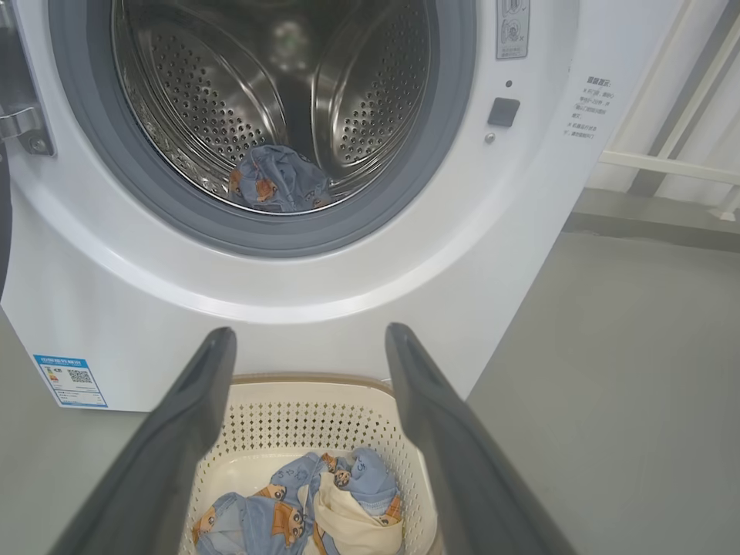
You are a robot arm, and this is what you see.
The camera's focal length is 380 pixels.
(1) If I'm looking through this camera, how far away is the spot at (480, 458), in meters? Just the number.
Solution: 0.066
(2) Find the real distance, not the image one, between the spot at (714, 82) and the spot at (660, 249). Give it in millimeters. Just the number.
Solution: 507
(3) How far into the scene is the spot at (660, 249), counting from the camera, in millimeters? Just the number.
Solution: 1203
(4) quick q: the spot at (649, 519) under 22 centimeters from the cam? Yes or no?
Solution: no
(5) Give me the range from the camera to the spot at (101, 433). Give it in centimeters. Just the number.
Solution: 47.4
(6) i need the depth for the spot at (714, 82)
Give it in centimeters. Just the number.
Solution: 113.8
